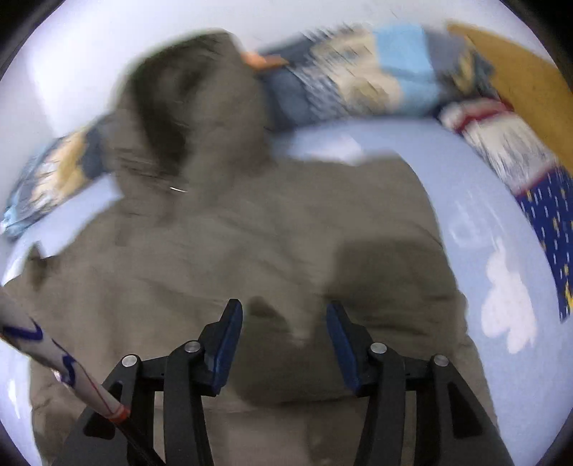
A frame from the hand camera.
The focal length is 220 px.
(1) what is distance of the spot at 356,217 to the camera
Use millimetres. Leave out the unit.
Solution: 159
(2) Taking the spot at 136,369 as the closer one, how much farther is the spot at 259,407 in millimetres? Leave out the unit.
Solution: 54
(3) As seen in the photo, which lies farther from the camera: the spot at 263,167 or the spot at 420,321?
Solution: spot at 263,167
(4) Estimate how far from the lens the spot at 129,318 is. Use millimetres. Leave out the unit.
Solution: 139
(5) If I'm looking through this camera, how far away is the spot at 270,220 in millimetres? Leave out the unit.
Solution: 178
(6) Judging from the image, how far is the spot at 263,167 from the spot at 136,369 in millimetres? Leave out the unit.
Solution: 259
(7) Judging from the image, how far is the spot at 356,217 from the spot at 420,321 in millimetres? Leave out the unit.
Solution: 89
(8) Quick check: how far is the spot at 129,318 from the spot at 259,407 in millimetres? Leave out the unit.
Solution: 120
